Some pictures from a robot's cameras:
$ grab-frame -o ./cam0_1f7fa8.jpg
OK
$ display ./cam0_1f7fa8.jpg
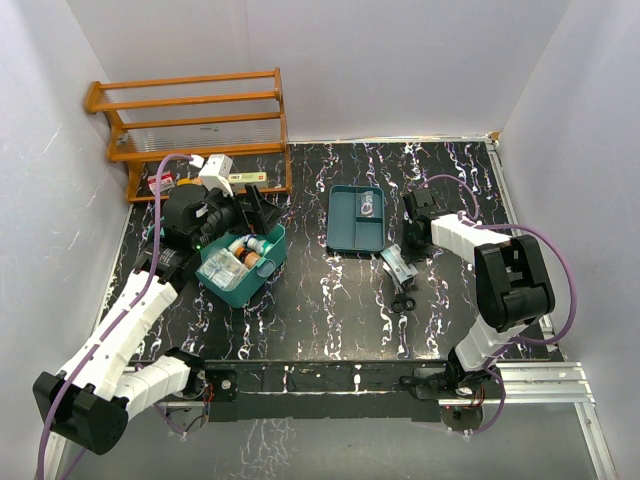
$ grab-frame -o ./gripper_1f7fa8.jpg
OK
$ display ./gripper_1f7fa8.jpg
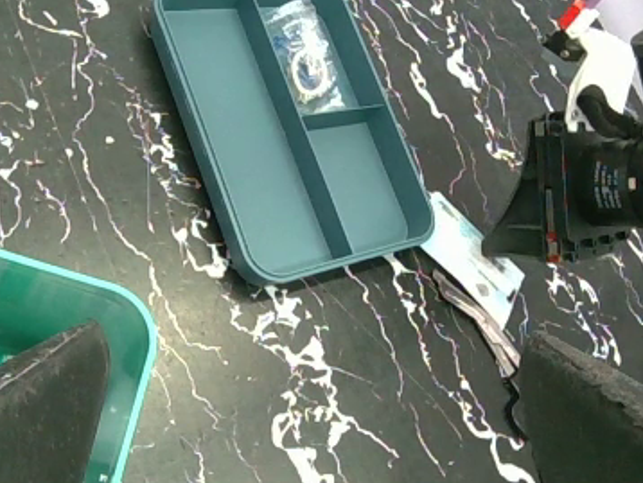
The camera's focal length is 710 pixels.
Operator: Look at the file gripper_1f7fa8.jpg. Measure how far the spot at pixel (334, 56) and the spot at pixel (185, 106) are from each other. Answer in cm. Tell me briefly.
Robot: About 15.4 centimeters apart.
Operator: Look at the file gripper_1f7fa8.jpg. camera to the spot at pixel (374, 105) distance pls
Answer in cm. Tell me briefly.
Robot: Close to 51.9 centimeters.
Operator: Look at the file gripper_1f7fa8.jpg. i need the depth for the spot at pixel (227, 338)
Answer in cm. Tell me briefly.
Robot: Close to 42.9 centimeters.
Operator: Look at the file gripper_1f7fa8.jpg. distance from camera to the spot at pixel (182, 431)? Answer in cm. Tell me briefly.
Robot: Roughly 39.6 centimeters.
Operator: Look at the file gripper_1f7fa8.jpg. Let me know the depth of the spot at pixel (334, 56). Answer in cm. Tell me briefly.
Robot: 54.9 centimeters.
